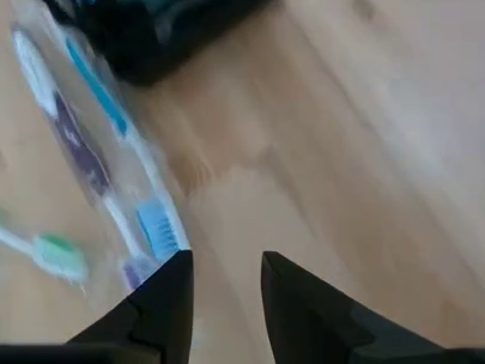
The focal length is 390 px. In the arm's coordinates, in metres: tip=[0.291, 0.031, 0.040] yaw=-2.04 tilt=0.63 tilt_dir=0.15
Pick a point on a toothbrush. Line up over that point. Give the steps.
Toothbrush: pixel (59, 258)
Where the gripper would land: (268, 263)
Gap right in the picture: about -0.106 m
Gap up in the picture: about 0.002 m
Picture right, in the arm's axes = (cos(yaw), sin(yaw)) = (cos(-2.04), sin(-2.04)) = (-0.452, -0.892)
Picture up, in the arm's axes = (-sin(yaw), cos(yaw)) = (0.892, -0.452)
Move = gap right * picture right + gap up * picture up = -0.106 * (-0.452, -0.892) + 0.002 * (0.892, -0.452) = (0.050, 0.094) m
New position = tip + move = (0.291, 0.031) + (0.050, 0.094) = (0.341, 0.125) m
Length of the move = sqrt(0.050^2 + 0.094^2) = 0.106 m
Lined up before moving (within 0.02 m)? 0.106 >= 0.02, so no
